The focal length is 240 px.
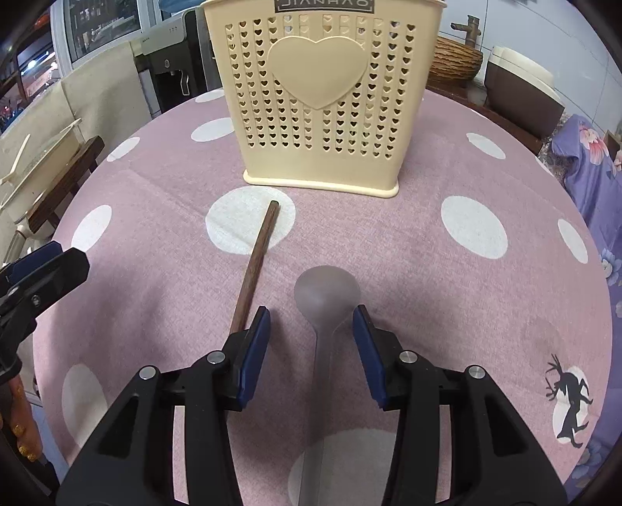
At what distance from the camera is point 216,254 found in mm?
156

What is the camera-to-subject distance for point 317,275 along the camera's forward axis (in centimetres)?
14.5

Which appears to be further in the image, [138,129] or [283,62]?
[138,129]

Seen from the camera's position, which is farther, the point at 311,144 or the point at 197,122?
the point at 197,122

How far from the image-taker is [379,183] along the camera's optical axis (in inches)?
7.05

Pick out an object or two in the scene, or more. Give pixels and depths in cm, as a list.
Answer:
- spoon (325, 308): 13.3 cm

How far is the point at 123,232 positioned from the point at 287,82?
191 mm

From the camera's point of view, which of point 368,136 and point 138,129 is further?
point 138,129

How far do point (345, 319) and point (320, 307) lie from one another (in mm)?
16

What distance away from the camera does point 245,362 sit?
77mm

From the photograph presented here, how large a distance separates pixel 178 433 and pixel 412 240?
7.72 inches

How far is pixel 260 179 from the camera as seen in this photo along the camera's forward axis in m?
0.20

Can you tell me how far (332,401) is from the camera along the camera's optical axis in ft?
0.34

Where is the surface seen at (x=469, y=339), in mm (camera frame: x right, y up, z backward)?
(97, -54, -117)

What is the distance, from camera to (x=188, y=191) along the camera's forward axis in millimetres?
197

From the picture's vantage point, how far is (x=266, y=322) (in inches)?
4.45

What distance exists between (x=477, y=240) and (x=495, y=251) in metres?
0.02

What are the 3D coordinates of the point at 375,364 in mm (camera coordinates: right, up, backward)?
(22, -39, -74)
